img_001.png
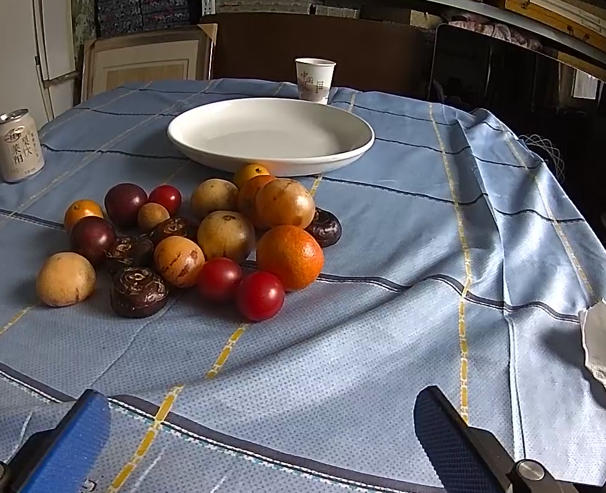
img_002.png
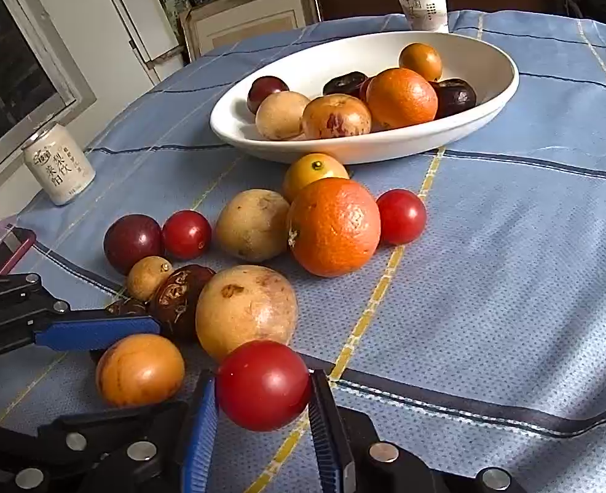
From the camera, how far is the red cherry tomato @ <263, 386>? about 10.4 centimetres
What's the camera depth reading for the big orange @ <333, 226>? about 15.9 centimetres
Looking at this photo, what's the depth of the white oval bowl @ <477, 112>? about 19.4 centimetres
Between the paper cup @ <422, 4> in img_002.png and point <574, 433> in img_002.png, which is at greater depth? the paper cup @ <422, 4> in img_002.png
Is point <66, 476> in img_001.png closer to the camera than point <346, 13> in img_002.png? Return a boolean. true
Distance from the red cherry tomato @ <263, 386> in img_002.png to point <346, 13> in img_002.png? about 141.7 centimetres
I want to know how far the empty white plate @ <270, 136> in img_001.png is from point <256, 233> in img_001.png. about 24.5 centimetres
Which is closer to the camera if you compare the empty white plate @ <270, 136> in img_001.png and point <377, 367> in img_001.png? point <377, 367> in img_001.png
